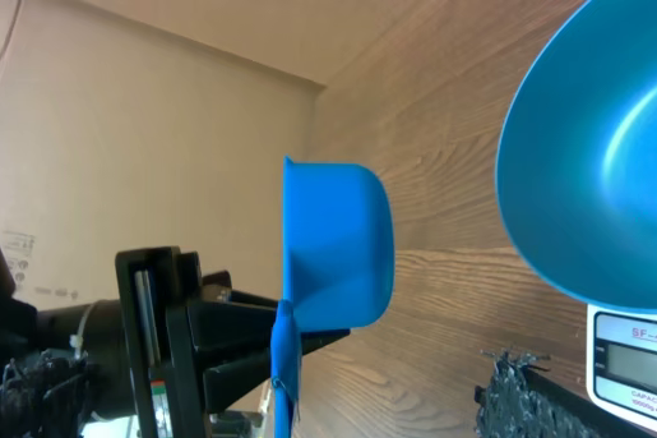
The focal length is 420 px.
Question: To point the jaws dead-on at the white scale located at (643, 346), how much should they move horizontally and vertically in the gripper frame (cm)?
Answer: Right: 20.7 cm, then down: 9.3 cm.

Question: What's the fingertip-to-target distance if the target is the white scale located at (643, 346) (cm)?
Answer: 25.7 cm.

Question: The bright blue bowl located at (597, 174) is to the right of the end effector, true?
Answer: Yes.

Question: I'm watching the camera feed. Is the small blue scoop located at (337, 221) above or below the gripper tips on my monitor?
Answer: Above.

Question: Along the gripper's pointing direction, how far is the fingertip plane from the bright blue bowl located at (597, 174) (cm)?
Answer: 18.1 cm.

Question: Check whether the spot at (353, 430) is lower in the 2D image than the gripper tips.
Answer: Yes.

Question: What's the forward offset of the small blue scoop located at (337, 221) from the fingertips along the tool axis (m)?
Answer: 0.086 m.

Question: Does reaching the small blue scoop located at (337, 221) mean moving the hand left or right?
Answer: Right.

